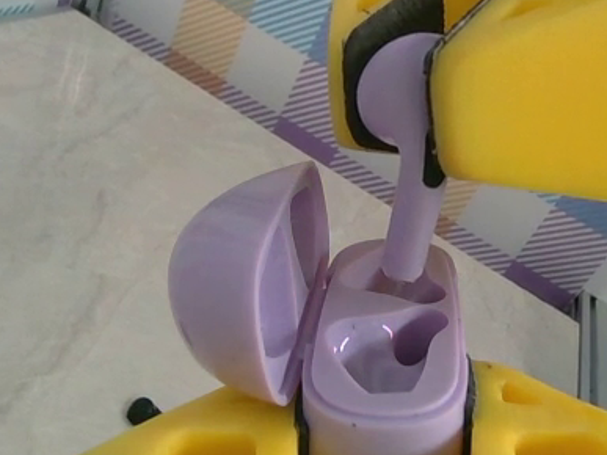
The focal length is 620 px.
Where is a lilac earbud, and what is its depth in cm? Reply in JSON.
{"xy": [405, 127], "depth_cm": 7.5}
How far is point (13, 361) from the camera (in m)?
0.368
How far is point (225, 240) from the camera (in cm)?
7.1
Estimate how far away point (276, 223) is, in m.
0.075
